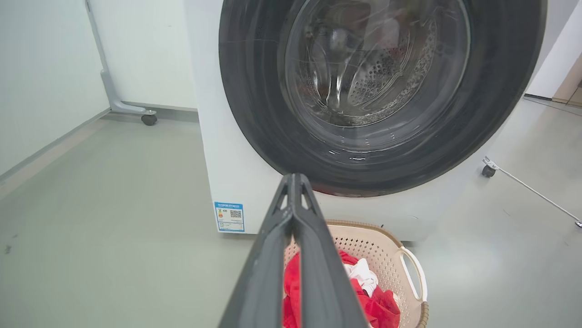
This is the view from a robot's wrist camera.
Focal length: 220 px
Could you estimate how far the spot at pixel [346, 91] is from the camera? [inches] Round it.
17in
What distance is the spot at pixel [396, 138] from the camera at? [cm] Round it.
45cm
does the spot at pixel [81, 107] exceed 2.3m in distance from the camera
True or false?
False
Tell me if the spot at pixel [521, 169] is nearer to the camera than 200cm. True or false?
True
